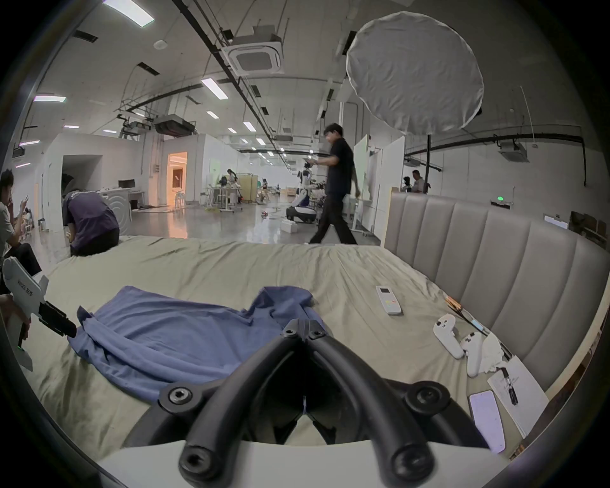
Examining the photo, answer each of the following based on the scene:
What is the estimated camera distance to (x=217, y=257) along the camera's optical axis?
0.724 metres

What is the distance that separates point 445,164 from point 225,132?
9.841 meters

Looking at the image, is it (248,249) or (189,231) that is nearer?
(248,249)

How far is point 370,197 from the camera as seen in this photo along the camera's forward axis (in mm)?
3592

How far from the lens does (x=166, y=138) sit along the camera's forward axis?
5.081 meters

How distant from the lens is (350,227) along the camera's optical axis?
4.136 metres

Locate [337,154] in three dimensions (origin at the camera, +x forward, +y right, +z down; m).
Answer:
(2.021, 0.395, -1.098)

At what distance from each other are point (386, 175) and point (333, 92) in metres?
4.608

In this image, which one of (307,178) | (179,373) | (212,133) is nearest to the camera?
(179,373)

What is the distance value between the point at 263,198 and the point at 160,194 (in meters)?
4.399

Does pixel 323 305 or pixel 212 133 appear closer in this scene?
pixel 323 305

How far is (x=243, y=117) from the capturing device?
562.6cm

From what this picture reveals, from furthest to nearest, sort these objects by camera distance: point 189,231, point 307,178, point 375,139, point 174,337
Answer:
1. point 375,139
2. point 307,178
3. point 189,231
4. point 174,337

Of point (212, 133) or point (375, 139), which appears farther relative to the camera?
point (212, 133)

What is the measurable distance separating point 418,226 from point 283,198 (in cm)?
628.5

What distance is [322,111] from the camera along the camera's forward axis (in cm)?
557.6

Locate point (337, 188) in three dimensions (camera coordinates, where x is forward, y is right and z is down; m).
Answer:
(2.145, 0.398, -0.686)

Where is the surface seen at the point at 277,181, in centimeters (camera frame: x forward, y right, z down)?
(678.1, -108.4, -248.4)

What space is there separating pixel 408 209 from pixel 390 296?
19.47 inches

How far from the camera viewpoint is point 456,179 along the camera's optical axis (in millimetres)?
5538

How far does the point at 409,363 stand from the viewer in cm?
27.9

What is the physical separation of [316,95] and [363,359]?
7376mm

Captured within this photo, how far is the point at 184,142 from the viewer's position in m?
5.291
